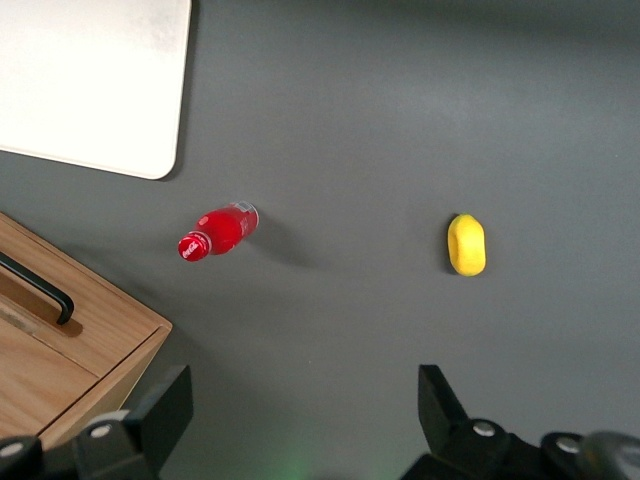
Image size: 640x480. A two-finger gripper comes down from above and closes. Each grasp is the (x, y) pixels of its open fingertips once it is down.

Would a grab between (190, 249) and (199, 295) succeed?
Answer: No

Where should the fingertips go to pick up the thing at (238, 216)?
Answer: [[192, 218], [221, 257]]

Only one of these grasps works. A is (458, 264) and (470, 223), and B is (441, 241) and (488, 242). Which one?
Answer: B

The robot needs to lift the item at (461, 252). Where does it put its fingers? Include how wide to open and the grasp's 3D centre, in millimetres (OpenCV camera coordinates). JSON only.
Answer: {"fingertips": [[442, 245], [486, 242]], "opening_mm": 59, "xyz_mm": [191, 5, 527]}

